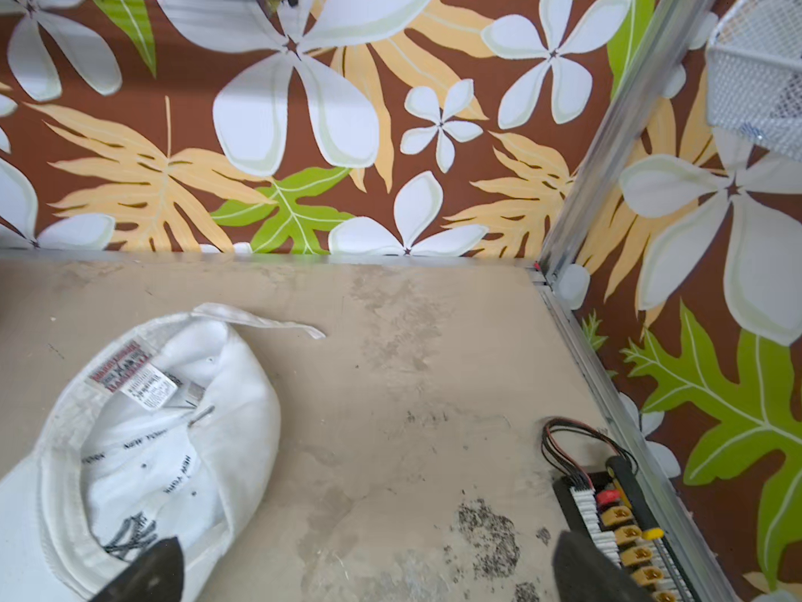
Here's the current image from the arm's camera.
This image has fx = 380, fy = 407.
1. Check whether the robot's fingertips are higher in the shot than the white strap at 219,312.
No.
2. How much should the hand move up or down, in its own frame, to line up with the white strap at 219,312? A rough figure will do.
Move 5 centimetres down.
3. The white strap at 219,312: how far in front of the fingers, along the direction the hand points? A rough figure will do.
Still 28 centimetres.
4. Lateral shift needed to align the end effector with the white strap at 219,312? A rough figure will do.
It's 14 centimetres left.
